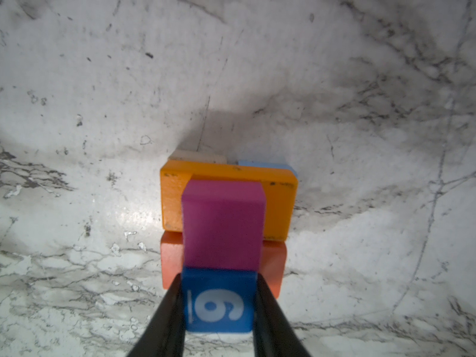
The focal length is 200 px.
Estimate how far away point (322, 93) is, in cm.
9.7
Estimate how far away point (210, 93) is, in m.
0.099
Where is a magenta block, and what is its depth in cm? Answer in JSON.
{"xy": [223, 207], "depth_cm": 6.9}
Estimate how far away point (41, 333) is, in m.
0.166
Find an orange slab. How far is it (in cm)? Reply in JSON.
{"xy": [279, 181], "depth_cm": 8.2}
